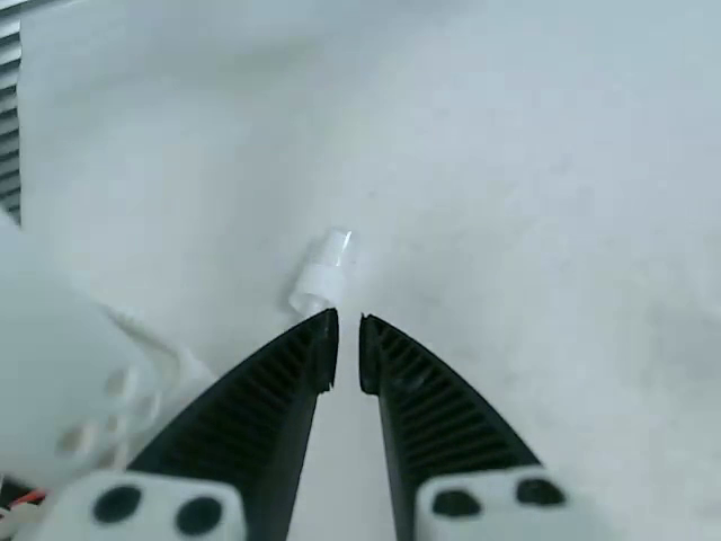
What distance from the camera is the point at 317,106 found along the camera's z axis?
324mm

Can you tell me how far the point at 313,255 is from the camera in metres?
0.258

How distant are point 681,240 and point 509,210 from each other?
0.079 metres

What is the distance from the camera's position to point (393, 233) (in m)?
0.261

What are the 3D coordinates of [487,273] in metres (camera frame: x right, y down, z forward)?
(0.056, 0.001, 0.242)

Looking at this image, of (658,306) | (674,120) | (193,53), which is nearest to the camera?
(658,306)

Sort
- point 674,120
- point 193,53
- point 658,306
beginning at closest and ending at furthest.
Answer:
point 658,306 < point 674,120 < point 193,53

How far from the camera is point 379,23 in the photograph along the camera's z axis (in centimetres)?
36.9

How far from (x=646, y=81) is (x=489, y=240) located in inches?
6.03

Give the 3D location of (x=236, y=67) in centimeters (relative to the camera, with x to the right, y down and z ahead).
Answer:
(-9.4, -14.3, 35.7)

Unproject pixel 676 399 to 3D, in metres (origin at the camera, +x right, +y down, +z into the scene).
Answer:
(0.121, 0.051, 0.201)

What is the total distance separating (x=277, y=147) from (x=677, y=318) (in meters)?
0.229

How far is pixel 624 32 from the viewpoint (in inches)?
13.14

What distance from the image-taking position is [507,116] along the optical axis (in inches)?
11.78

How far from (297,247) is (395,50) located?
0.560 ft

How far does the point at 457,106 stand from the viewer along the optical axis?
309 mm

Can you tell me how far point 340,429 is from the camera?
0.212 metres

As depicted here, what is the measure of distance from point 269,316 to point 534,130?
0.181 m

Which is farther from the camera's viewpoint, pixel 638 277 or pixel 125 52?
pixel 125 52

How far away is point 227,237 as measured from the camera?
27.3 cm

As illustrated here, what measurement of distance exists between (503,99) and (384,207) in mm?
107

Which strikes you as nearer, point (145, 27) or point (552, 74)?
point (552, 74)

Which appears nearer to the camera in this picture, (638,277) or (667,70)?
(638,277)
